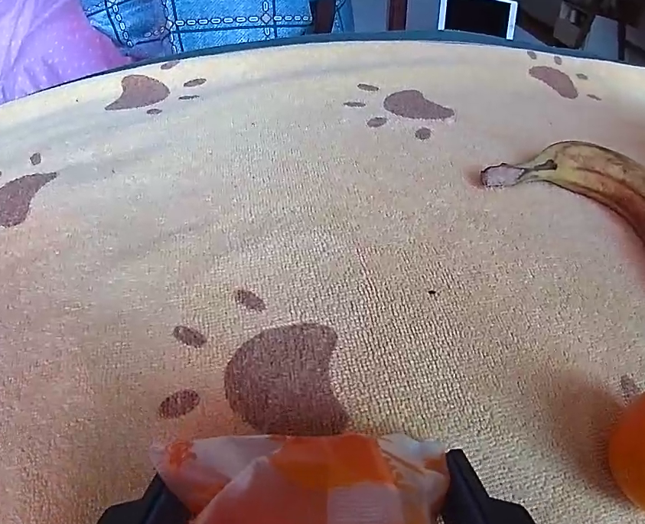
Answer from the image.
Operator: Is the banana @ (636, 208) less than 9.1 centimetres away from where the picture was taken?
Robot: nope
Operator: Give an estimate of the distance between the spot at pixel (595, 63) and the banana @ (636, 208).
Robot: about 25.2 centimetres
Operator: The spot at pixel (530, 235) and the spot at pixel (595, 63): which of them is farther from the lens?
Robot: the spot at pixel (595, 63)
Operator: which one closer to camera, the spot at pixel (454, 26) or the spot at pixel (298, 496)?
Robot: the spot at pixel (298, 496)
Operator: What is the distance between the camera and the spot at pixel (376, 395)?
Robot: about 13.6 centimetres
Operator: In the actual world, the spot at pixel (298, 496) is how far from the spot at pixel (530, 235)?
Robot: about 16.1 centimetres
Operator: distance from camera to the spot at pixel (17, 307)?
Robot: about 15.5 centimetres
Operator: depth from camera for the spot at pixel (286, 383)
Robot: about 13.9 centimetres
